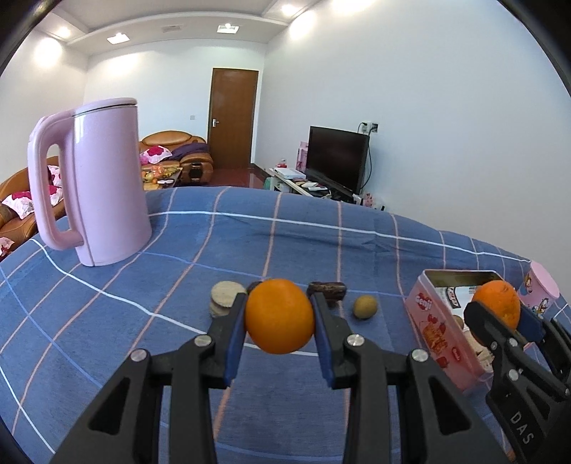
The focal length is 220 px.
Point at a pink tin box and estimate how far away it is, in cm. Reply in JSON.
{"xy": [449, 345], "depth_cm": 14.1}
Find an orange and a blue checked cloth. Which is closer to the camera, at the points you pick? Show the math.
Orange: at (280, 319), depth ≈ 9.3 cm
Blue checked cloth: at (161, 302), depth ≈ 19.4 cm
Compare the depths: 9.3 < 19.4
Closer to the camera: orange
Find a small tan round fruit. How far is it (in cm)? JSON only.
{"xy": [365, 306], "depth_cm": 20.1}
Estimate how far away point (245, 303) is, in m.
0.11
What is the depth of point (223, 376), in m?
0.06
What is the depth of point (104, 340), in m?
0.14
